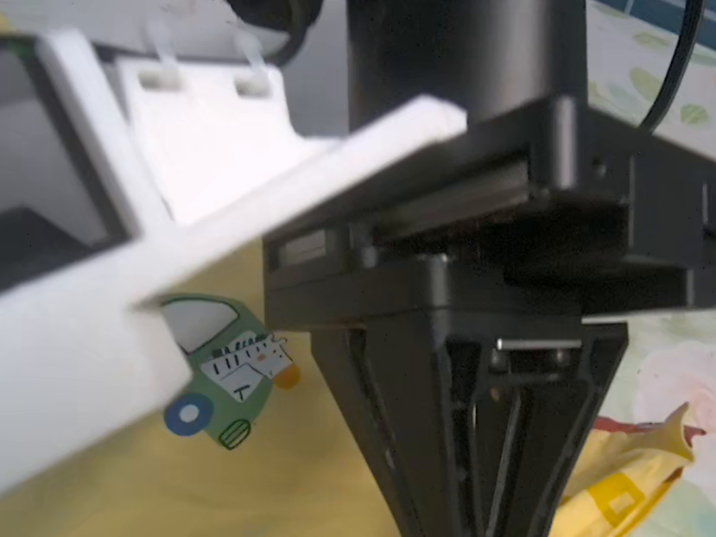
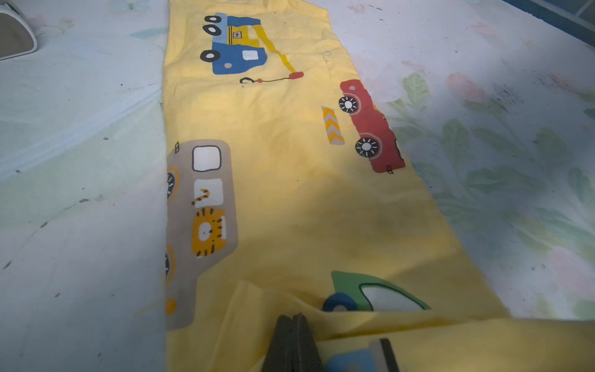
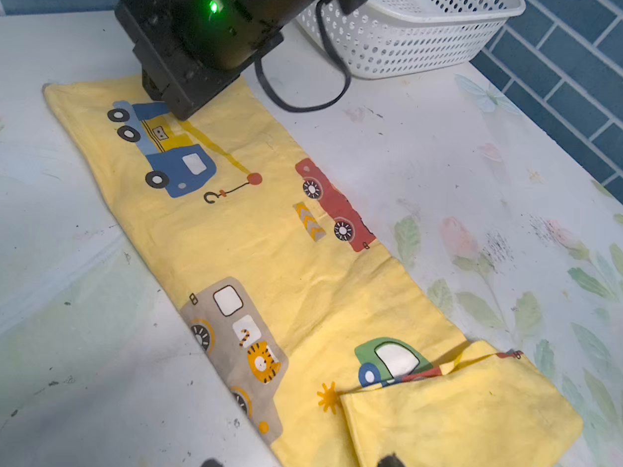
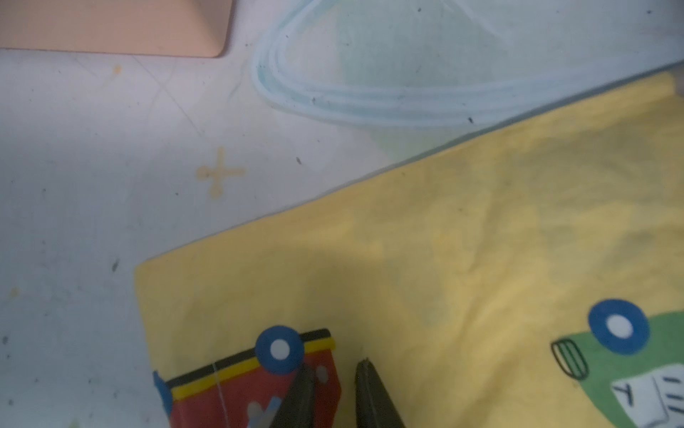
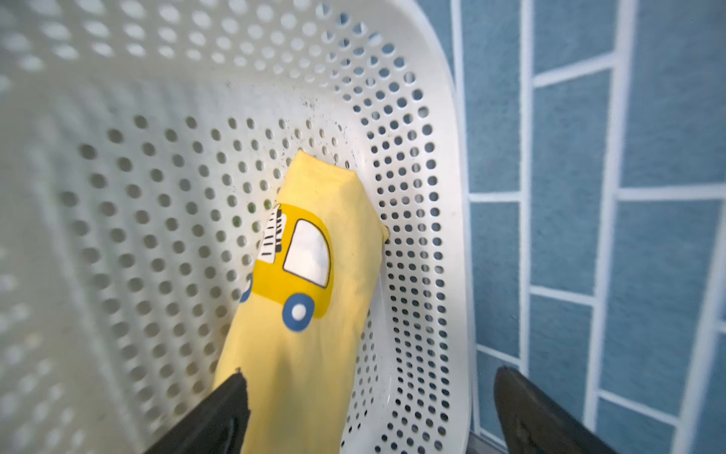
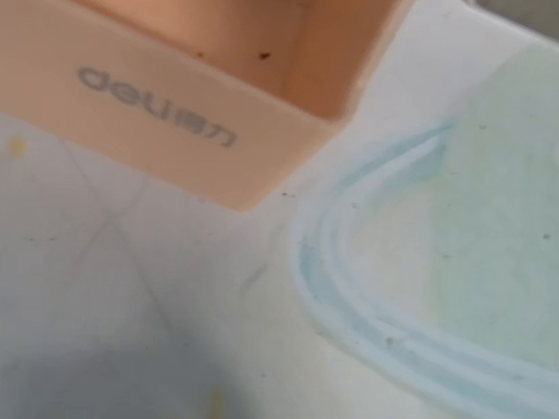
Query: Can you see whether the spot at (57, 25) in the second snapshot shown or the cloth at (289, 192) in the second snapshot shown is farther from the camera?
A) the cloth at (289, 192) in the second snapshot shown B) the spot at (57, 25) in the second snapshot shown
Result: B)
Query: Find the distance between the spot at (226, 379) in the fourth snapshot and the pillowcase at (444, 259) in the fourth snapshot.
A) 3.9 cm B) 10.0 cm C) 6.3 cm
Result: B)
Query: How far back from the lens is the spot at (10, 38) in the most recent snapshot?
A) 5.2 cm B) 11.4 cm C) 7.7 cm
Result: C)
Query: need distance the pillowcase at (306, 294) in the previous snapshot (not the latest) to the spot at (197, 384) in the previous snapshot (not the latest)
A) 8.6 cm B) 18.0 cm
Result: A)
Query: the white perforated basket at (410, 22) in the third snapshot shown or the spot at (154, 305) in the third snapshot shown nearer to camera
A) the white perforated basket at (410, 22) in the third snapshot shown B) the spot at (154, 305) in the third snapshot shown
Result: B)
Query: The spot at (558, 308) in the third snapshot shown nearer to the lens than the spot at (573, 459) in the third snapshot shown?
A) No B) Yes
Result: A)
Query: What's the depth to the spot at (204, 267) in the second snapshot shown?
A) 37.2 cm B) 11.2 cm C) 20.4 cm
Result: B)
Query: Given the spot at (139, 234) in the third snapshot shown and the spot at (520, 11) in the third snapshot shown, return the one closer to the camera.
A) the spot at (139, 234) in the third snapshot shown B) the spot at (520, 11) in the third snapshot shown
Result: A)
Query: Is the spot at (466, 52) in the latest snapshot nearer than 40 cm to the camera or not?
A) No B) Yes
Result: B)
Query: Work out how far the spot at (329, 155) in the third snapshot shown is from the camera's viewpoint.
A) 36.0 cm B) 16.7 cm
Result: A)
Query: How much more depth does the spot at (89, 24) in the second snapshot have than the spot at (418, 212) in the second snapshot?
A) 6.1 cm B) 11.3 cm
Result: A)
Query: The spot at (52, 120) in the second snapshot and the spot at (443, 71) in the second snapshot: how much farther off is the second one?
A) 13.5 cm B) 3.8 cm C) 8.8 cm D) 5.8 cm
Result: C)
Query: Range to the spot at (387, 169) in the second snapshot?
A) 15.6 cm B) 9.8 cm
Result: A)
